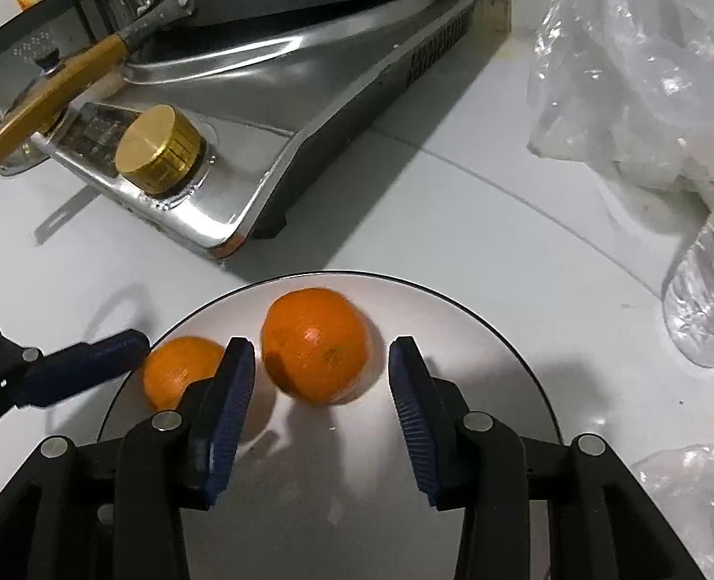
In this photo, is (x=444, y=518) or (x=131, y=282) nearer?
(x=444, y=518)

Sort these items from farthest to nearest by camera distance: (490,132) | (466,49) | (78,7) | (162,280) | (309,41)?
(78,7) → (466,49) → (490,132) → (162,280) → (309,41)

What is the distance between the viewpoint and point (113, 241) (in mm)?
244

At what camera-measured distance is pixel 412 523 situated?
0.127 m

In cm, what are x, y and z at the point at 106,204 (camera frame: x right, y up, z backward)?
(-20.8, 6.7, -27.3)

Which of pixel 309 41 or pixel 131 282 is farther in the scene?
pixel 131 282

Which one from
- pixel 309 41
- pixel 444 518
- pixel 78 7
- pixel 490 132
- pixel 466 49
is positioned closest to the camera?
pixel 444 518

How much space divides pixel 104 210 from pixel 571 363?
33.9 centimetres

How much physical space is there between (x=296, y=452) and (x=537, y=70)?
0.770 ft

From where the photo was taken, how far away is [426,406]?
0.290 feet

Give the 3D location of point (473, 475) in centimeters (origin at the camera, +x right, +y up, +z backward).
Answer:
(2.4, -3.7, -7.0)

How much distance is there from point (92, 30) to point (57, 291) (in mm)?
941

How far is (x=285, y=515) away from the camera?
13.3 centimetres

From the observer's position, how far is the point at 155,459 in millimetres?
65

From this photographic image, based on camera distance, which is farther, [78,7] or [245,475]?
[78,7]

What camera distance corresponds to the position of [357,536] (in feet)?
0.415

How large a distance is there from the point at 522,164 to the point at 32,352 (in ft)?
0.928

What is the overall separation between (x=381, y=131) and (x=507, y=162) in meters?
0.095

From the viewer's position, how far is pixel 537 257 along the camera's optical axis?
19.3cm

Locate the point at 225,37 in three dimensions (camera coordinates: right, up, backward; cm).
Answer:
(-8.4, 16.5, -20.8)

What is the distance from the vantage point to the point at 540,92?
19.6 cm

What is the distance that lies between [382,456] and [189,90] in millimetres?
218

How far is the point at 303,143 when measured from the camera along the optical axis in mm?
150
